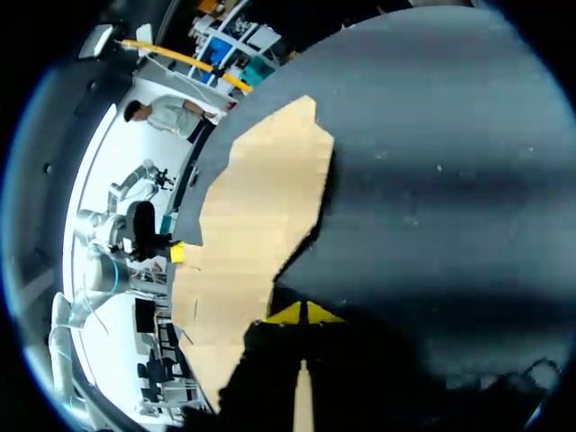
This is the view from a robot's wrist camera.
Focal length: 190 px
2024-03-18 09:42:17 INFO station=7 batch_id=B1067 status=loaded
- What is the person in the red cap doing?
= The person's cap is black, not red, and they appear to be standing in the background.
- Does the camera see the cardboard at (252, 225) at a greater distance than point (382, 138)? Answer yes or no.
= Yes
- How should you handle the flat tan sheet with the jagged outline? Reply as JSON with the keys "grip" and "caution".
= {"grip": "pinch gently at an edge", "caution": "avoid bending or tearing it"}
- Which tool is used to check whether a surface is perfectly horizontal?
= A spirit level
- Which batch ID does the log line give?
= B1067
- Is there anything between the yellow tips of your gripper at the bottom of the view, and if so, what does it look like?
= A thin, light tan strip or stick just below them
